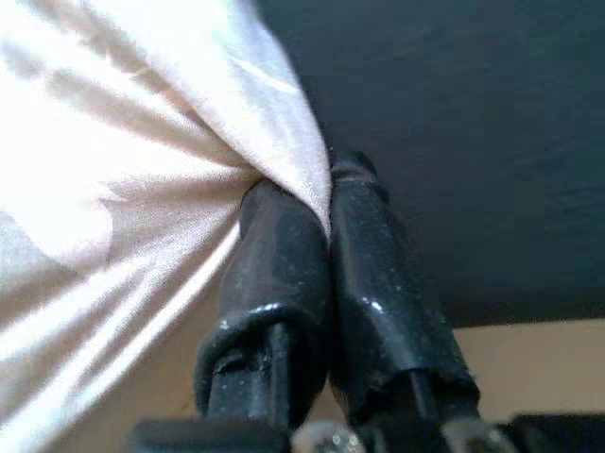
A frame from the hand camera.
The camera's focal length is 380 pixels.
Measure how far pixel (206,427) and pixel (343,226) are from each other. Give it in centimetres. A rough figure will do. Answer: I get 3 centimetres.
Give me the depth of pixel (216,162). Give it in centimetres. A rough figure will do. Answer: Pixel (216,162) sits about 8 centimetres away.
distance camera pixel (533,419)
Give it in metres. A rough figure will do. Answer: Close to 0.05 metres.
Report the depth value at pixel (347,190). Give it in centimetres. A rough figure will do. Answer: Pixel (347,190) sits about 7 centimetres away.
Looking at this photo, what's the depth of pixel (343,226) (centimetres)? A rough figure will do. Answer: Roughly 6 centimetres from the viewpoint.
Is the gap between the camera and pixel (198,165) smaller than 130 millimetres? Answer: yes
